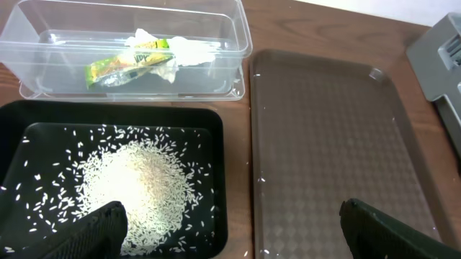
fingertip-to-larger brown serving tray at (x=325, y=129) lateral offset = Right: 0.16 m.
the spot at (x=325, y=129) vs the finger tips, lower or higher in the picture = Higher.
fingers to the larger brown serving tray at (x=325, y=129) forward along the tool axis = 0.29 m.
